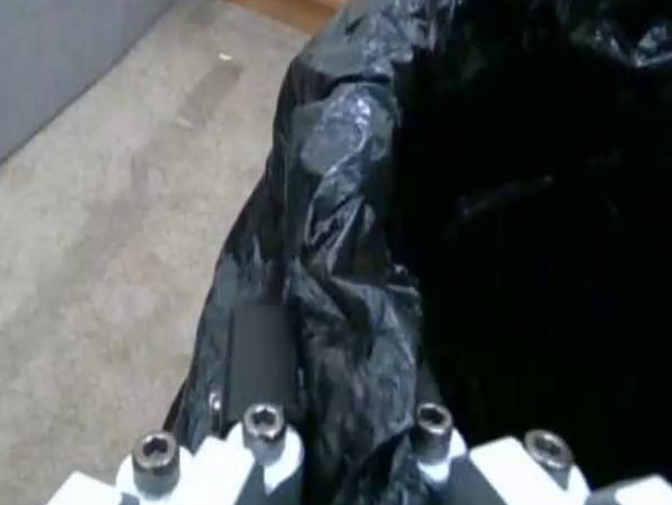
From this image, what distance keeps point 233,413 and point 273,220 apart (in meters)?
0.05

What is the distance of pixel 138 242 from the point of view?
0.62m

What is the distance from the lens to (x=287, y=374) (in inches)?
4.07

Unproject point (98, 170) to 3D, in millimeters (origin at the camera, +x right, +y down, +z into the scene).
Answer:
(-310, -81, 676)

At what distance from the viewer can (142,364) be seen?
0.52m

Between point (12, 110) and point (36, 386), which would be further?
point (12, 110)

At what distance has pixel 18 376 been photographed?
0.47m

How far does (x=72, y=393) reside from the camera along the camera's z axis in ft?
1.55

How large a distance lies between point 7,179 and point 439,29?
622 millimetres

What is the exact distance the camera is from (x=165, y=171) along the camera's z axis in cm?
71.4

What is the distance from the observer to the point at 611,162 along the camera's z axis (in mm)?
210

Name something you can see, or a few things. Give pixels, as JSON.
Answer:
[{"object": "crinkly black bag", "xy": [397, 231]}]

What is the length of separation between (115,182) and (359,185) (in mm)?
623

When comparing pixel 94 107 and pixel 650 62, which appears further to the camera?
pixel 94 107

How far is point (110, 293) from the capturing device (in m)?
0.56

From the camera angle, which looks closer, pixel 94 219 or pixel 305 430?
pixel 305 430

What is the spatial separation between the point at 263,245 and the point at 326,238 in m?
0.03

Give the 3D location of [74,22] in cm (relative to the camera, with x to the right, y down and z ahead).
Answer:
(-35.1, -23.3, 69.9)
